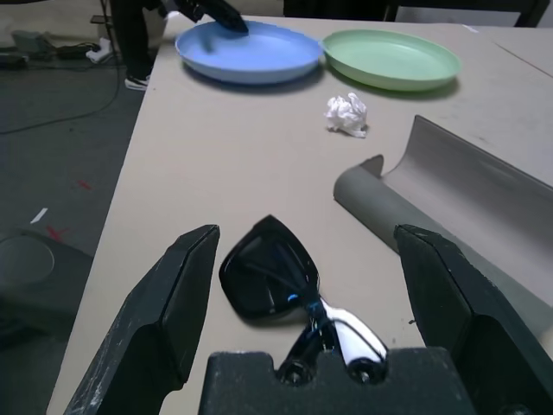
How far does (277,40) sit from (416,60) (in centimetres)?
20.5

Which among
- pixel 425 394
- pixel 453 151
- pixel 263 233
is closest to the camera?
pixel 425 394

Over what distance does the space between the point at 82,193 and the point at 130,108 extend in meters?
0.628

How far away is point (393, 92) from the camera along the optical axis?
427 millimetres

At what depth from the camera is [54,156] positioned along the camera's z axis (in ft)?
4.495

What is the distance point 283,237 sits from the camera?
8.42 inches

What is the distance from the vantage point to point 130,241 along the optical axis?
21.5cm

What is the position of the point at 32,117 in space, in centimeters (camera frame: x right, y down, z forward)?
(-111.2, -41.2, 155.9)

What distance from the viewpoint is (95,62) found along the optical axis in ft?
6.576

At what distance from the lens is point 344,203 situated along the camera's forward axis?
0.851 feet

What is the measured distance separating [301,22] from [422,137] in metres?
0.443

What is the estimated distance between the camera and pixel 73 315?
0.371 m

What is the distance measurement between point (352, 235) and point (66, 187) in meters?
1.306

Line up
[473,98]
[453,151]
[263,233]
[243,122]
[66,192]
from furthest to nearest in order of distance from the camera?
[66,192] > [473,98] > [243,122] > [453,151] > [263,233]

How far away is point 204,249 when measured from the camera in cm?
10.8

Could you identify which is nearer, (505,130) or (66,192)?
(505,130)

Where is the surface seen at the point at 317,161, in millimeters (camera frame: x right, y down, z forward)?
(39, -40, 302)

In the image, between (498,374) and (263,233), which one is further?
(263,233)

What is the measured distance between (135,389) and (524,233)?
0.874ft

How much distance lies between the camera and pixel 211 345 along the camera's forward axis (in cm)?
17.2

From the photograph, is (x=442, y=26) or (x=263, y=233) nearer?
(x=263, y=233)

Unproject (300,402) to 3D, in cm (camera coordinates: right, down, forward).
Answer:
(0.4, 3.1, 5.3)

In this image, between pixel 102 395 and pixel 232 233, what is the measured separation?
0.557 feet
